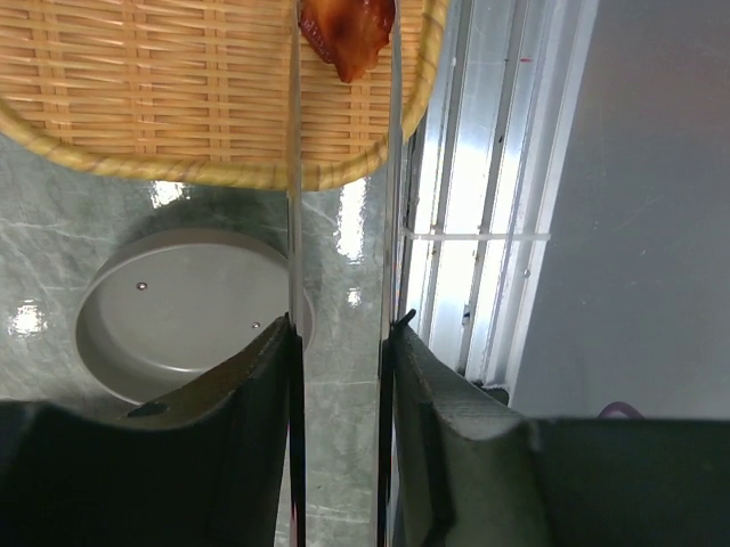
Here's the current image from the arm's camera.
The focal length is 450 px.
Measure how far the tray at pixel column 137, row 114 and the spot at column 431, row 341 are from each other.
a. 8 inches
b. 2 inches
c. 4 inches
a. 8 inches
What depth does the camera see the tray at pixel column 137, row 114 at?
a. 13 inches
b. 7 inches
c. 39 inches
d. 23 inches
b. 7 inches
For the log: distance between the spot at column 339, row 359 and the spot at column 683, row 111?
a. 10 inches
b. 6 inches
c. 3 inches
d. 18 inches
a. 10 inches
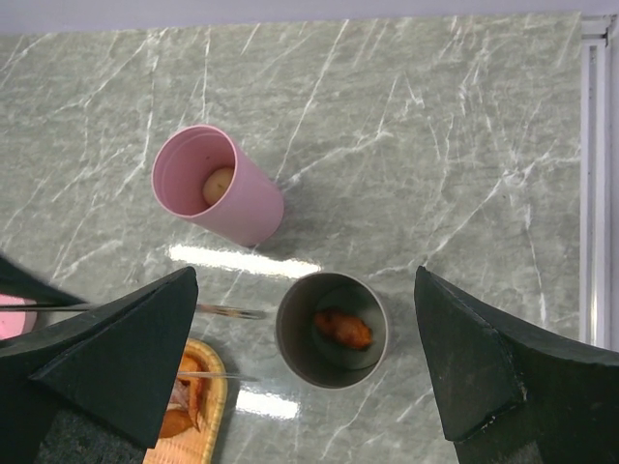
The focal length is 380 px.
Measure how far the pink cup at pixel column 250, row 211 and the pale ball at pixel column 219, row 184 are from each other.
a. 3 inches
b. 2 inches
a. 3 inches
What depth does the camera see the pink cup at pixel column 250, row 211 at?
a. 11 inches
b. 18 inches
b. 18 inches
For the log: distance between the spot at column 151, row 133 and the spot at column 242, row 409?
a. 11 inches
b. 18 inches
b. 18 inches
